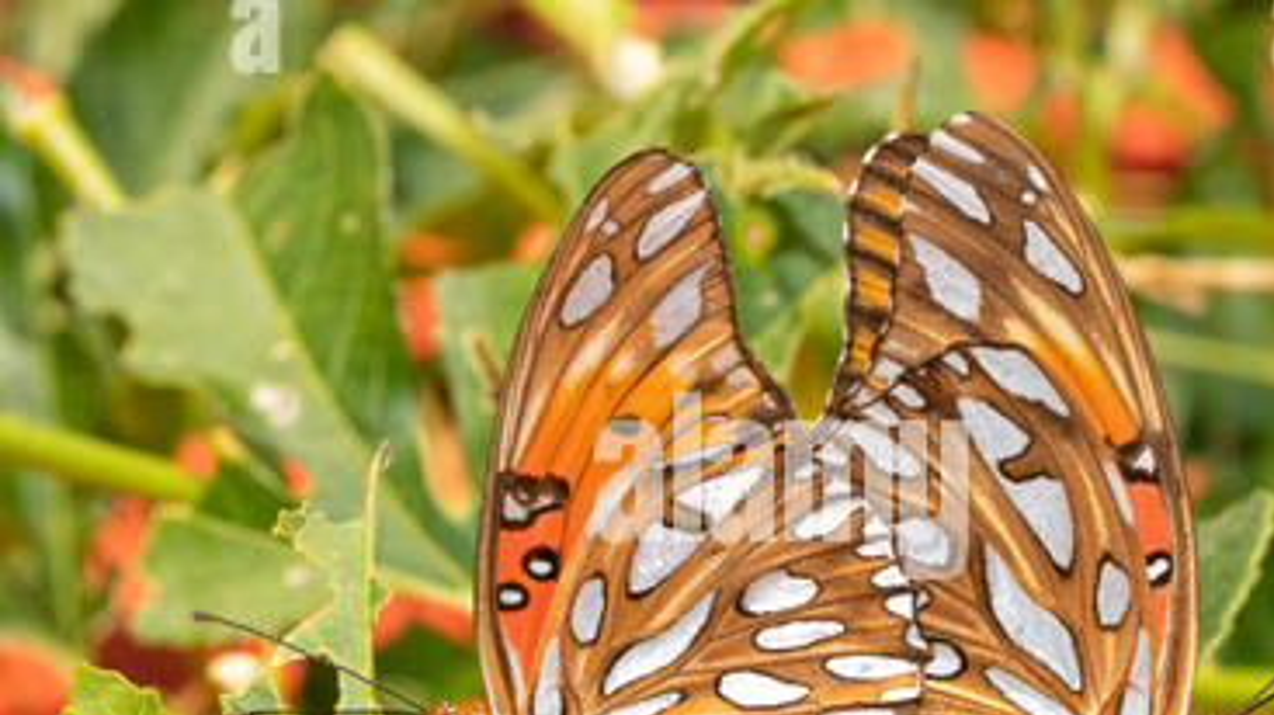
Calculate the distance from the orange butterfly seen at (1025,484) to the green leaf seen at (282,317). Use cm. 7.1
Depth-wise, which is further back, the mating butterfly pair or the green leaf seen at (282,317)? green leaf
Let me know the depth of the orange butterfly seen at (1025,484). Use cm. 16.1
